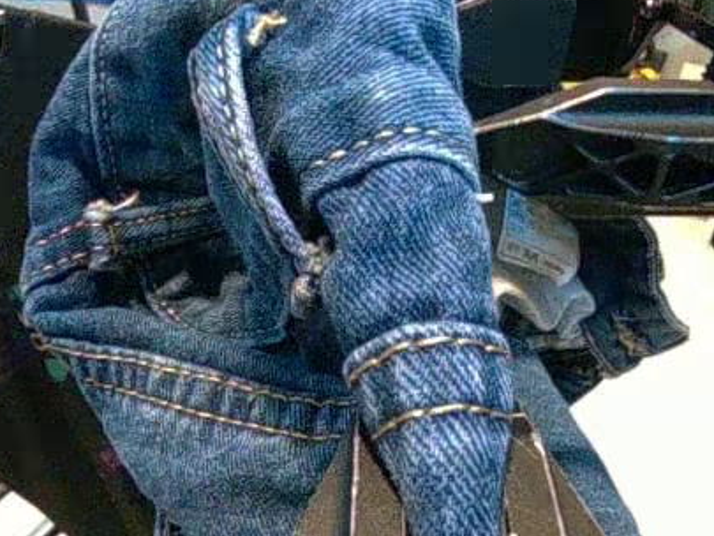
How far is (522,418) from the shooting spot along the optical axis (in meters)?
0.087

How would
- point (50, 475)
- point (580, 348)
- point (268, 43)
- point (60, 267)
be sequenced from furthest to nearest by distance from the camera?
point (50, 475) → point (580, 348) → point (60, 267) → point (268, 43)

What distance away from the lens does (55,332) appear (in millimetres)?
145

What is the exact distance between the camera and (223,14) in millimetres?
128

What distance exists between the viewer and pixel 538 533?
0.071 m

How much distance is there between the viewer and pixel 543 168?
13.3 cm

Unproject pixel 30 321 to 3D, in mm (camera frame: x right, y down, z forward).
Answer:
(-70, 12, 153)

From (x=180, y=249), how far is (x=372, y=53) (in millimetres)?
67

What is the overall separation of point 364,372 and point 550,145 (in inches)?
2.68

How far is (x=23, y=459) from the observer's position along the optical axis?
2.003ft

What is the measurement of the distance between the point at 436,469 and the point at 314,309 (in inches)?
1.29

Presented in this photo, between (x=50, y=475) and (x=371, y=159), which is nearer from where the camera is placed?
(x=371, y=159)

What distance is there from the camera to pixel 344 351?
0.085 metres

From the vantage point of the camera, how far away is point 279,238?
0.321 feet

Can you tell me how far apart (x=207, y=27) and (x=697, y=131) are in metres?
0.090

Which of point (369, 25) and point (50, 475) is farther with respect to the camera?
point (50, 475)

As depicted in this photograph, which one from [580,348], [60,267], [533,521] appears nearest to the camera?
[533,521]

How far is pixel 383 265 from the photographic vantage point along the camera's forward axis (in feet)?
0.274

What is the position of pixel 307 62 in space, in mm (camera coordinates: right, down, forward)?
(-7, -28, 100)

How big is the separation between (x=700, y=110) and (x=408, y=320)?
0.278ft

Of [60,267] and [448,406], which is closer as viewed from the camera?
[448,406]

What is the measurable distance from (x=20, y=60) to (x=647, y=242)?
41.0 cm

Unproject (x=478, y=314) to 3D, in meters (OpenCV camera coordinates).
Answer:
(0.014, 0.005, 0.082)
